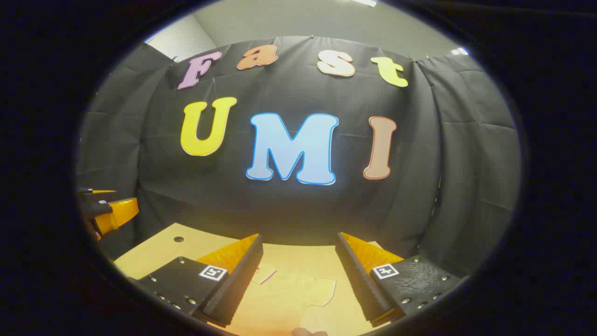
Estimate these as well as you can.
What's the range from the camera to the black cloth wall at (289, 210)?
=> 63.3 centimeters
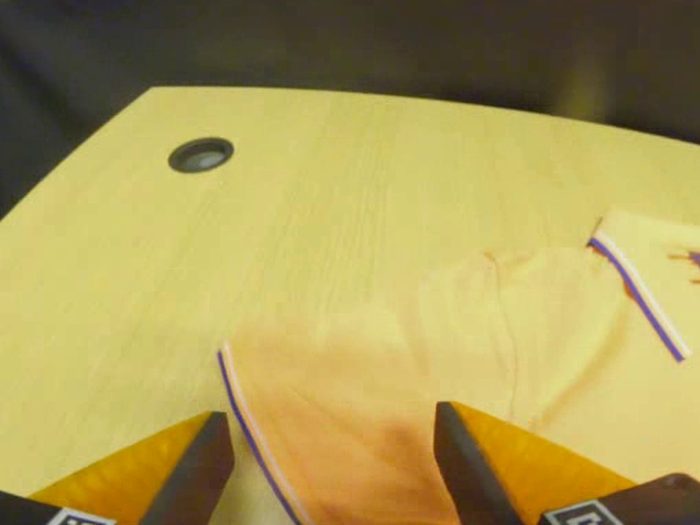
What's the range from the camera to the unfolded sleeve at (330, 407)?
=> 19.5 centimeters
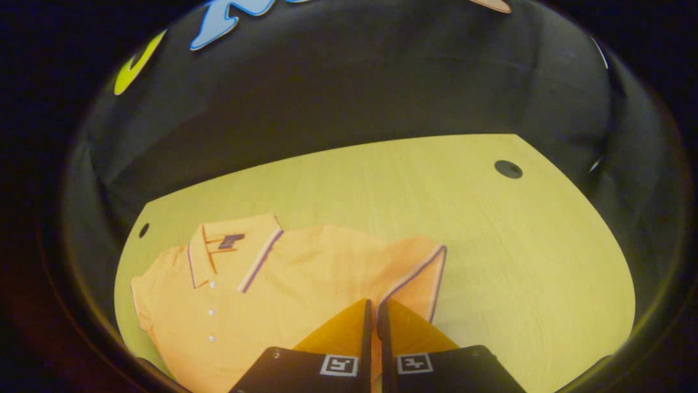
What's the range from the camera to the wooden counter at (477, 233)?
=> 21.9 centimeters
